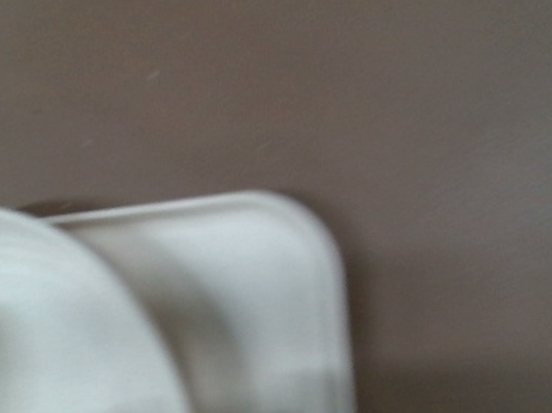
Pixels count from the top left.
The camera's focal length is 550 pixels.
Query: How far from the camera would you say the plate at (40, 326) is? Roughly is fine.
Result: 22 cm
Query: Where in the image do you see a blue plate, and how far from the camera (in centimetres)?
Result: not in this picture
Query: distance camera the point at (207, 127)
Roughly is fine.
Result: 22 cm
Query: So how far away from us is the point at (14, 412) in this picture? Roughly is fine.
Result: 22 cm
